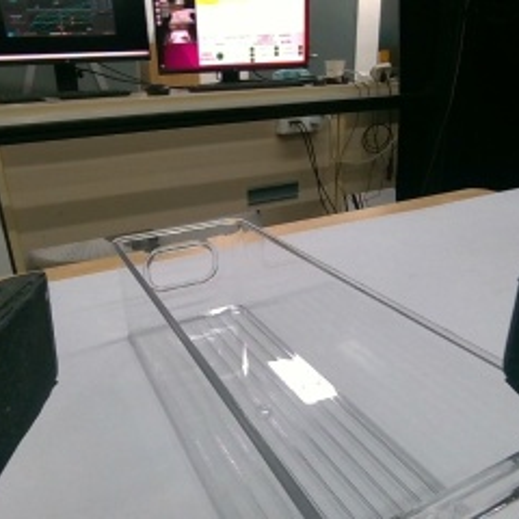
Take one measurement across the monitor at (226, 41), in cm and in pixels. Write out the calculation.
Physical size ≈ 59.5 cm
Opposite edges: (156, 41), (308, 41)
Apparent size = 308 − 156 = 152 px
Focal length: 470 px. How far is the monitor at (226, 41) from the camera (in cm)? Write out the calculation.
Distance = focal length × physical size ÷ apparent size = 470 × 59.5 ÷ 152 = 184.0 cm
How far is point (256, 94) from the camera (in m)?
1.570
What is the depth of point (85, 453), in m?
0.246
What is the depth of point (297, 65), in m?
1.885
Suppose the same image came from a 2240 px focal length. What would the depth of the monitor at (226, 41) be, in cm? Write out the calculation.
Distance = focal length × physical size ÷ apparent size = 2240 × 59.5 ÷ 152 = 876.8 cm
